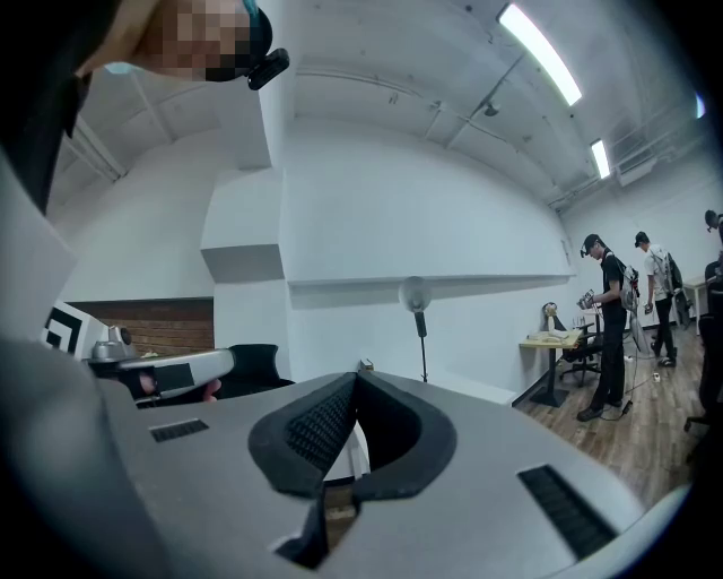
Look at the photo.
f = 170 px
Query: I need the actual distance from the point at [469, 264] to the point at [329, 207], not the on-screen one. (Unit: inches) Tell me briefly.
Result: ~43.6 inches
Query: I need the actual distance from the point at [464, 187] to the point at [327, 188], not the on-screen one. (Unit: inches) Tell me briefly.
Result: ~53.8 inches
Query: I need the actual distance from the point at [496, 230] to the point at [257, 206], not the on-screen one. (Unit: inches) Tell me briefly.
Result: ~78.8 inches
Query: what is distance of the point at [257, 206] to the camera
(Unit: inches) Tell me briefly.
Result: Looks like 28.7 inches.
